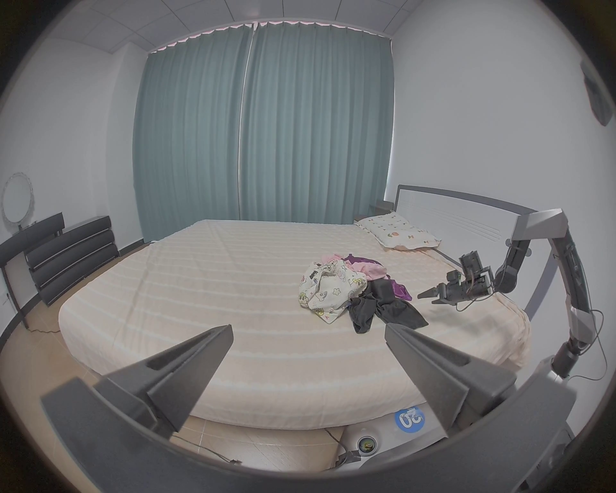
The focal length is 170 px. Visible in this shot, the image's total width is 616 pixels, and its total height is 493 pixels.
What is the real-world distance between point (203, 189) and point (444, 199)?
7.748 ft

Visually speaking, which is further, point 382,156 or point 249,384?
point 382,156

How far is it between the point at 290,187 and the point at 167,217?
1713mm

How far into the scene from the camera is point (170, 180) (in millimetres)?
1646

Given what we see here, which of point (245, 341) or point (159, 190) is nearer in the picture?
point (245, 341)

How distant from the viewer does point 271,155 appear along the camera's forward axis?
1.639 meters

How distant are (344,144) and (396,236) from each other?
1.219m

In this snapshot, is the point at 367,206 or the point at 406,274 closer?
the point at 406,274

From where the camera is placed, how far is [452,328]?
409 mm

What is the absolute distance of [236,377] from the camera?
0.286 m

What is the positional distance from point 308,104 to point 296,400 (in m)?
2.176

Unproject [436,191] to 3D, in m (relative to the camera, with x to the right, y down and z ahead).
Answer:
(0.967, -0.412, 1.013)

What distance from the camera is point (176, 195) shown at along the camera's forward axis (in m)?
1.728

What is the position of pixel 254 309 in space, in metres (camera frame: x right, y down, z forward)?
(-0.168, 0.201, 0.497)

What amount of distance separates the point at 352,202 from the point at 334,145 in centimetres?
68.5

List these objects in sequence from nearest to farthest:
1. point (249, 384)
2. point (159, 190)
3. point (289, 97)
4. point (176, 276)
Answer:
point (249, 384)
point (176, 276)
point (289, 97)
point (159, 190)

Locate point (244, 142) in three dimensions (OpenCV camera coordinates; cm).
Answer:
(-67.2, -112.9, 156.0)

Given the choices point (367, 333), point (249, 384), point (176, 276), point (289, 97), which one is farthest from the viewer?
point (289, 97)

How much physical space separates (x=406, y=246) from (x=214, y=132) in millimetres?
2181

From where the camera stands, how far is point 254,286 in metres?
0.611

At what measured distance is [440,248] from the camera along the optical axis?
0.975m

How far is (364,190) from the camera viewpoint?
73.67 inches

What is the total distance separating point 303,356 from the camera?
1.177 feet
